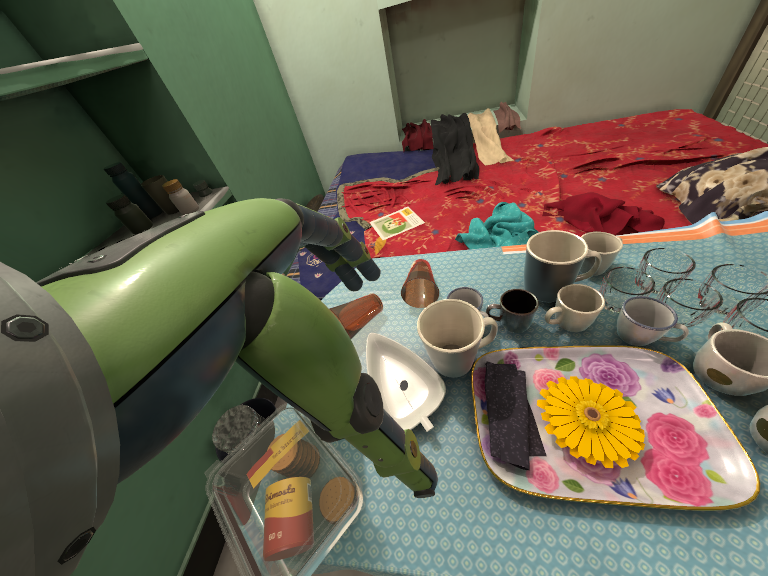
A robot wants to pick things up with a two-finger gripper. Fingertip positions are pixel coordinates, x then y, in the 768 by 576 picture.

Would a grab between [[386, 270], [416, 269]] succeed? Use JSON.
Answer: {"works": false, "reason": "finger_hits_object"}

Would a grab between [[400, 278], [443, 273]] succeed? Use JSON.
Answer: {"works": true}

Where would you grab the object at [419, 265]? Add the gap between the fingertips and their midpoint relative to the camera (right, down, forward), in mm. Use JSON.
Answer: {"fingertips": [[404, 278], [437, 276]], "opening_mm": 61, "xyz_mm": [69, -20, 533]}

